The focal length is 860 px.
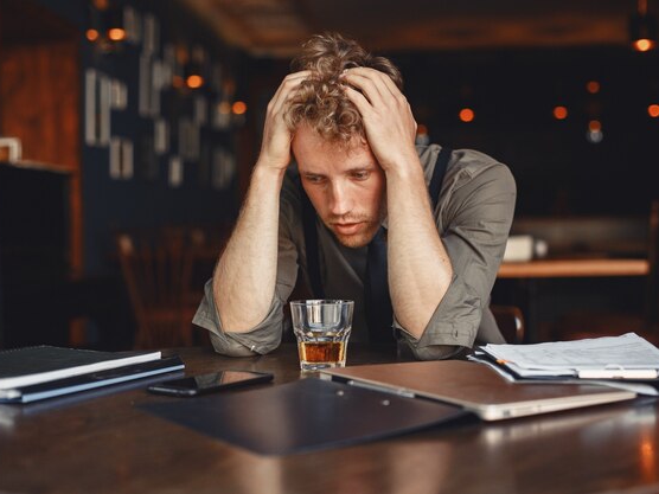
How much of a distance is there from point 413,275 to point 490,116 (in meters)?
11.2

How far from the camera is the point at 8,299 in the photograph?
4.48 m

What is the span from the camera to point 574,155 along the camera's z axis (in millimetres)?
12655

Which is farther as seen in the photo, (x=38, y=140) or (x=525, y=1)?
(x=525, y=1)

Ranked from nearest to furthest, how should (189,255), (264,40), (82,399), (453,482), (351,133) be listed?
(453,482) → (82,399) → (351,133) → (189,255) → (264,40)

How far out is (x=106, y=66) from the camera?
6.24 metres

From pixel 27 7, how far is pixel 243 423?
4556 millimetres

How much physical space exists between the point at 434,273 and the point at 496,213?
0.29 metres

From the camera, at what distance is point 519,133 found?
12.6 metres

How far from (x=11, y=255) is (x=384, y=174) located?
132 inches

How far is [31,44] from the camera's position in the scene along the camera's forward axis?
224 inches

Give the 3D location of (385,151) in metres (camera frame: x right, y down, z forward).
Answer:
(0.11, -0.18, 1.62)

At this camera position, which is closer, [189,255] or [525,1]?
[189,255]

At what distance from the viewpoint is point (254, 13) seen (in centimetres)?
943

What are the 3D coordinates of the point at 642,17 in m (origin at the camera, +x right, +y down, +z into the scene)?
(2.21, -1.62, 6.05)

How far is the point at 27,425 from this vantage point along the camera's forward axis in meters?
0.99

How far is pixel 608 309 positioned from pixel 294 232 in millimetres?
4006

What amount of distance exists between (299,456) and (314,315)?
21.5 inches

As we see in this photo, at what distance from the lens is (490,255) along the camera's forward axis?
167 cm

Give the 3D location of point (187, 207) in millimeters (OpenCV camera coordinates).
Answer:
(-1406, -388, 8557)

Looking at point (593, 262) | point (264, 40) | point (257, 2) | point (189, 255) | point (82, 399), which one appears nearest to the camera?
point (82, 399)

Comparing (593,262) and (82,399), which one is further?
(593,262)

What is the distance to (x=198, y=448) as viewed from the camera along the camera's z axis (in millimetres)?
869
